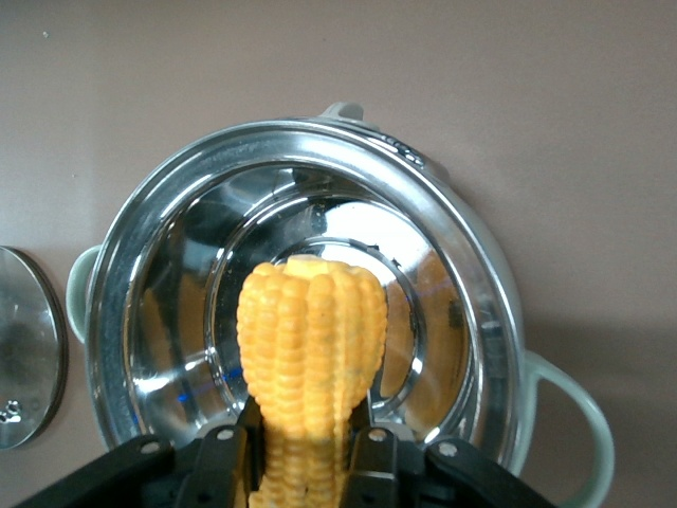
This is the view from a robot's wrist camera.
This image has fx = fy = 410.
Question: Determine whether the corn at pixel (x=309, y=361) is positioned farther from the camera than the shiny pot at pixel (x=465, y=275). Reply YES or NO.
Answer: NO

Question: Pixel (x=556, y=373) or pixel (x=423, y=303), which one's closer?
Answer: Pixel (x=556, y=373)

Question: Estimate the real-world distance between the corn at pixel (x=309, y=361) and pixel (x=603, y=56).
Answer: 11.0 inches

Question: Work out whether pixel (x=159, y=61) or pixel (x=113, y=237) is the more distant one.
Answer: Pixel (x=159, y=61)

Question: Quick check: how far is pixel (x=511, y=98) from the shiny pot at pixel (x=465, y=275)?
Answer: 7.1 inches

